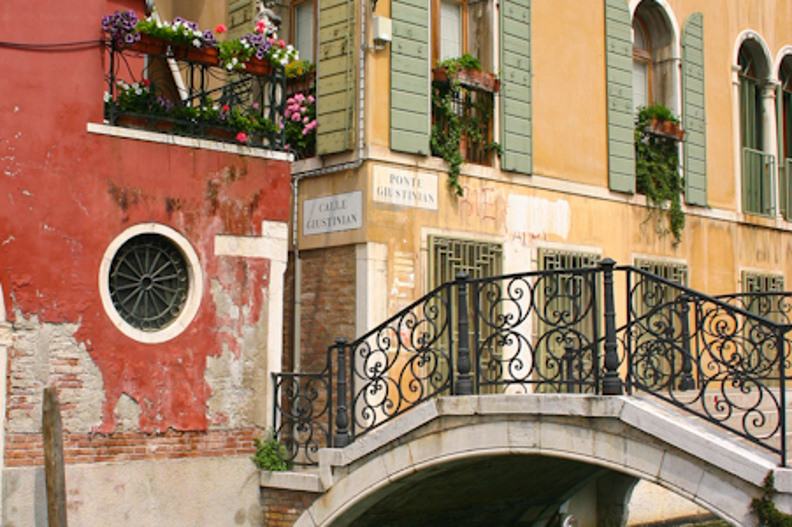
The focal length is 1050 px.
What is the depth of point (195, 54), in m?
8.477
